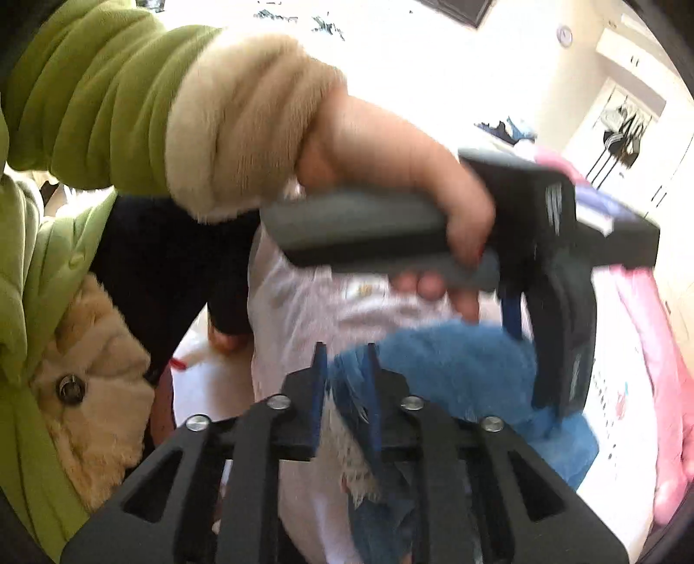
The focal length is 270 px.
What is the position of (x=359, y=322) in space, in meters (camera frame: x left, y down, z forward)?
(-0.011, 0.028, 0.198)

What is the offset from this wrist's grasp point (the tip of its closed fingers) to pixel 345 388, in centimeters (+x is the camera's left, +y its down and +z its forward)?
(0.0, 2.6, 2.5)

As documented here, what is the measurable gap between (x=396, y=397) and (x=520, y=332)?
16.9cm

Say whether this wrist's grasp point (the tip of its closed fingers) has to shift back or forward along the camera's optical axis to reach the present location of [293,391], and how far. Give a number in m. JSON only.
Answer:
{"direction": "back", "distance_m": 0.041}

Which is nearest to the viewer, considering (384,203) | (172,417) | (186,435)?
(186,435)

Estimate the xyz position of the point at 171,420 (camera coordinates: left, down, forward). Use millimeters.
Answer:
(205, 159, 235)

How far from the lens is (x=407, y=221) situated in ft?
0.35

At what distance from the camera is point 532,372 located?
166 millimetres

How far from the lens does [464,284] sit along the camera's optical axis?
0.400 feet

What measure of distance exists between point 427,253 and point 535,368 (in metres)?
0.15

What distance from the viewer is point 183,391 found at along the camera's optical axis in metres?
0.51

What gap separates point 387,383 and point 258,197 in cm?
9.7

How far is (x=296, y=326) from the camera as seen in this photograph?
209 millimetres

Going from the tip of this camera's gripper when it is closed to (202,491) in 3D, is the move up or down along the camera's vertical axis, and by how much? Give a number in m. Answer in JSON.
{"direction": "down", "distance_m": 0.018}

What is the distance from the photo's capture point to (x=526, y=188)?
0.07 metres

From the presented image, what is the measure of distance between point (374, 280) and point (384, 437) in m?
0.16

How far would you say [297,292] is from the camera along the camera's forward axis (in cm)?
22.1

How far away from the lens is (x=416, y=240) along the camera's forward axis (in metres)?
0.11

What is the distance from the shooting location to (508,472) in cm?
4.6

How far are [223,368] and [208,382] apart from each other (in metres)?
0.05

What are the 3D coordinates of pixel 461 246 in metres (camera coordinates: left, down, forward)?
(-0.048, -0.016, 0.101)

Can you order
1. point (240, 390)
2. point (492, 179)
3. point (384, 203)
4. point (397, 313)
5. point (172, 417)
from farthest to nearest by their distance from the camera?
point (240, 390), point (172, 417), point (397, 313), point (384, 203), point (492, 179)

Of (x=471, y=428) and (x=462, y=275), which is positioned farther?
(x=462, y=275)

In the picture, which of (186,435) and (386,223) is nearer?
(186,435)

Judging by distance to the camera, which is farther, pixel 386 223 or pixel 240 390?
pixel 240 390

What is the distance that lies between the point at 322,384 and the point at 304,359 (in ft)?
0.33

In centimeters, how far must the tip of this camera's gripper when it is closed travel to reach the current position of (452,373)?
8.4
